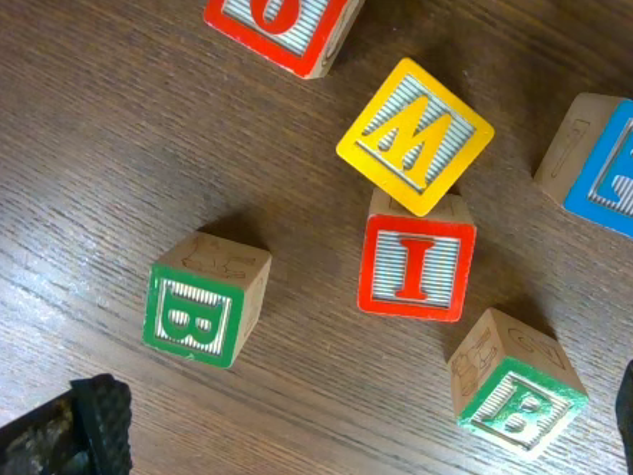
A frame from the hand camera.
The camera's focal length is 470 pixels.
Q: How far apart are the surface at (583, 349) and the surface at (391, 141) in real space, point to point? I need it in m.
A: About 0.109 meters apart.
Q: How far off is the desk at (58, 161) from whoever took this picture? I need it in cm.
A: I'd say 17.2 centimeters.
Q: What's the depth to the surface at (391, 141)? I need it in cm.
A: Close to 11.8 centimeters.
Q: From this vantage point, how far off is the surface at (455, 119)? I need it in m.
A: About 0.114 meters from the camera.
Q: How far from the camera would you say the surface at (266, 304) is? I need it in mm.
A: Looks like 177 millimeters.
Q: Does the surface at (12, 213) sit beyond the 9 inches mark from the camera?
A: No
